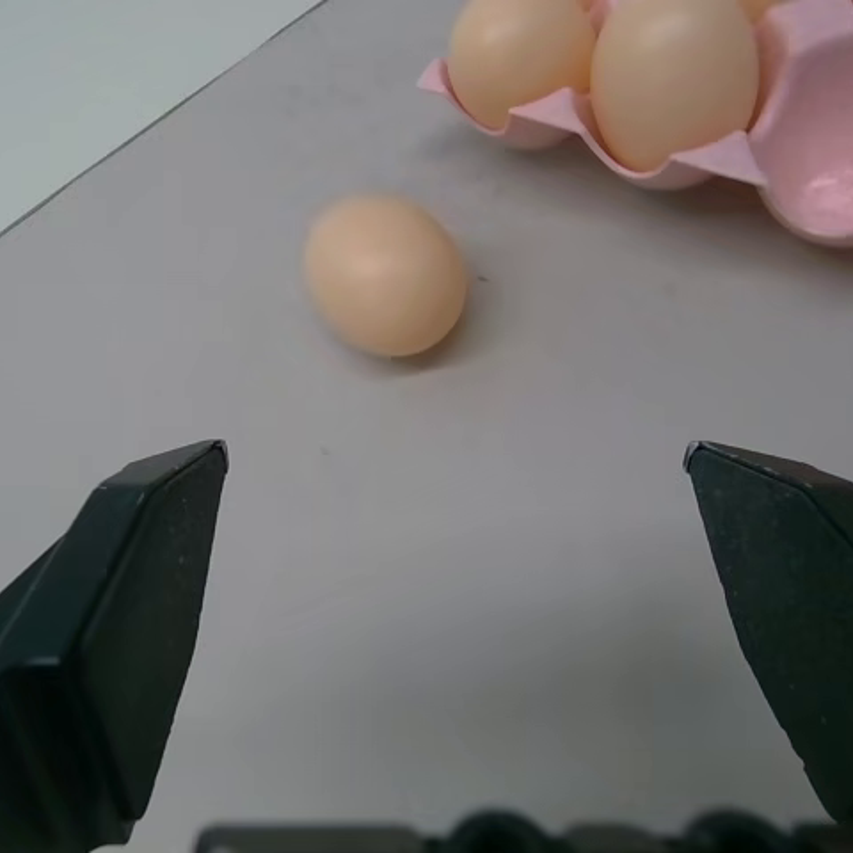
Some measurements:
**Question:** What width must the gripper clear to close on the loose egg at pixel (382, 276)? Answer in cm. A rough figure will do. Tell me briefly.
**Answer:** The loose egg at pixel (382, 276) is roughly 4 cm across.

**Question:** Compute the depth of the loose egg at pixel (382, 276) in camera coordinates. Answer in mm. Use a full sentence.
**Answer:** From where the picture was taken, the loose egg at pixel (382, 276) is about 167 mm away.

